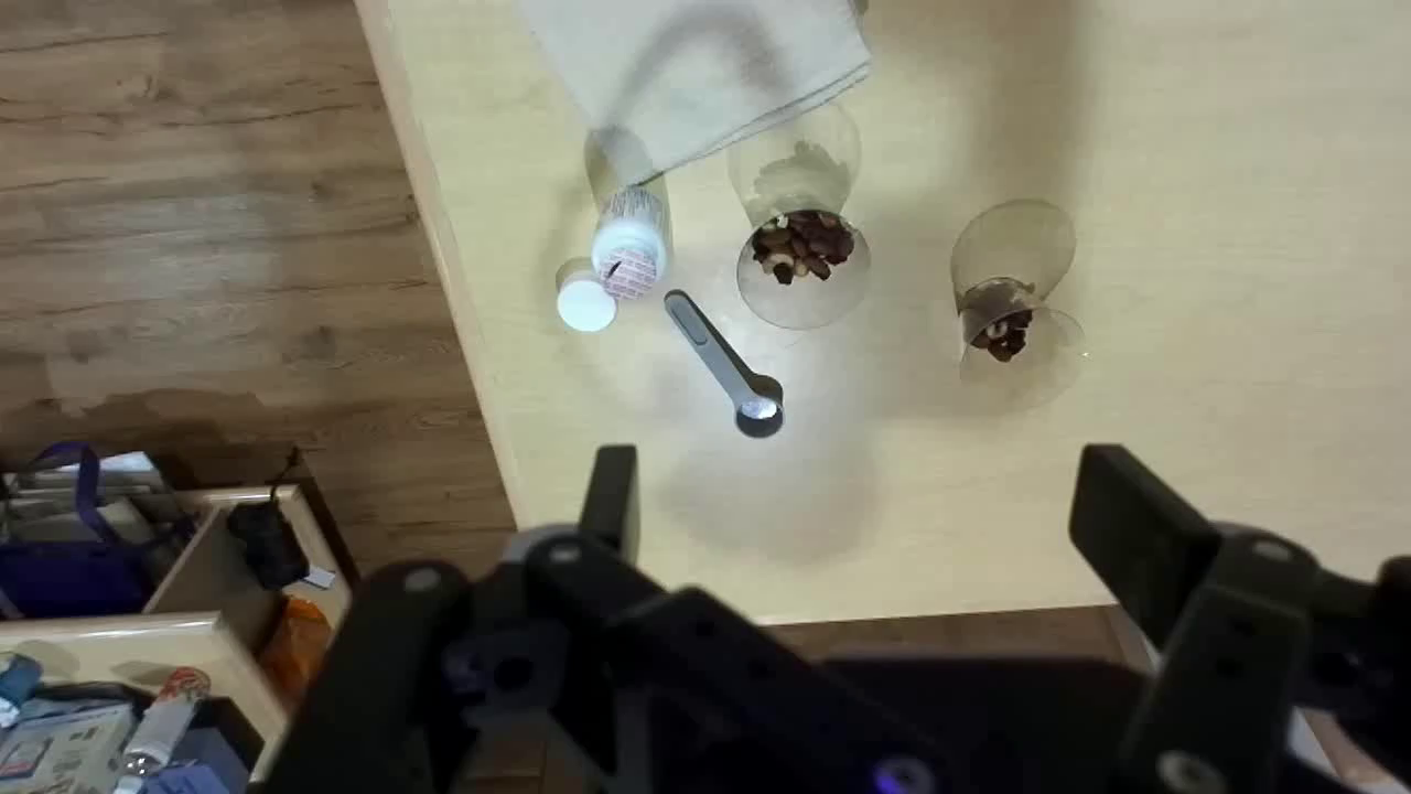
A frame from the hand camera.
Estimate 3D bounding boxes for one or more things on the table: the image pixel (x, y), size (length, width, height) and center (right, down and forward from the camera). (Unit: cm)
- white pill bottle: [629, 253]; [4.5, 4.4, 8.7]; [-4.8, -10.9, 53.5] cm
- clear glass cup: [1018, 350]; [17.7, 9.5, 2.2]; [24.1, -6.0, 61.5] cm
- gray measuring spoon: [756, 399]; [14.3, 4.0, 1.8]; [2.0, -2.7, 63.9] cm

